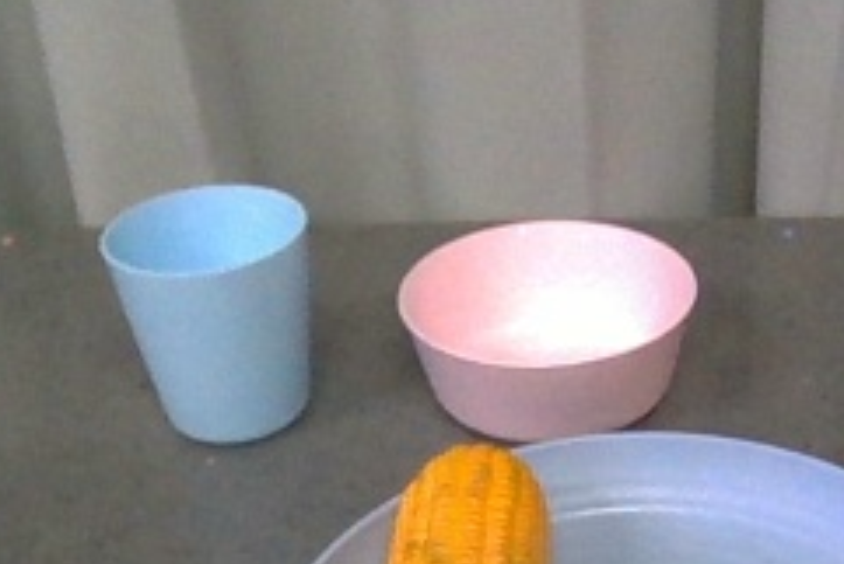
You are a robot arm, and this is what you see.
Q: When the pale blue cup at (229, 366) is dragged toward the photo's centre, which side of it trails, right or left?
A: left
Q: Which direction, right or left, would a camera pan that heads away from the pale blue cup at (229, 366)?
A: right
